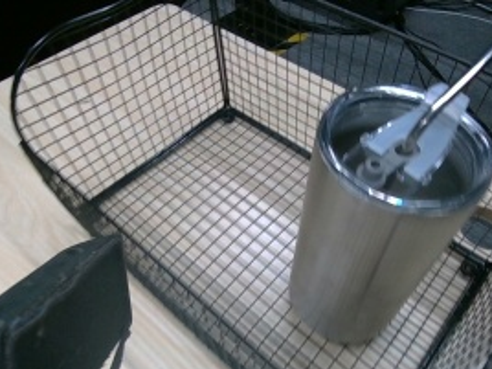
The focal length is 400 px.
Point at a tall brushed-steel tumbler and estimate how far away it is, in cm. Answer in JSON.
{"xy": [382, 221], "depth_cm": 17.8}
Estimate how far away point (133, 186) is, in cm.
39.4
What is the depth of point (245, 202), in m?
0.384
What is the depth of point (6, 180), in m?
0.398
